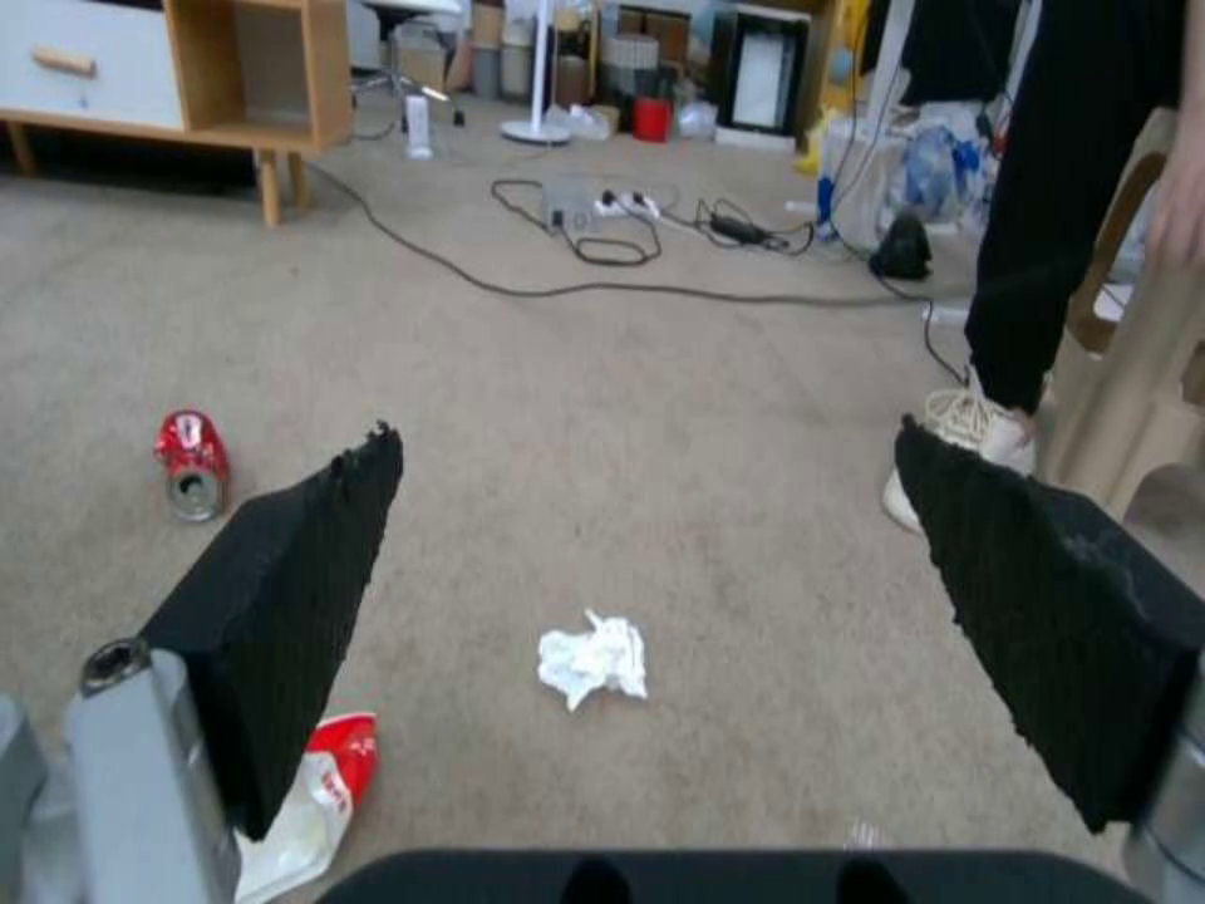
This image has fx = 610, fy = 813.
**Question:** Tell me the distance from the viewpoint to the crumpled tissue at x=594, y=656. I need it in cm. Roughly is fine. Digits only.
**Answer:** 60

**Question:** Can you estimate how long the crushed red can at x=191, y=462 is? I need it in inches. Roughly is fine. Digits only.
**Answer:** 5

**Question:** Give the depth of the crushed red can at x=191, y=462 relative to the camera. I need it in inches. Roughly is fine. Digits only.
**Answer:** 27

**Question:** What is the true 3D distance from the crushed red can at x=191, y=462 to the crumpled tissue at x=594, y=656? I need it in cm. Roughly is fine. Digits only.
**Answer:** 49

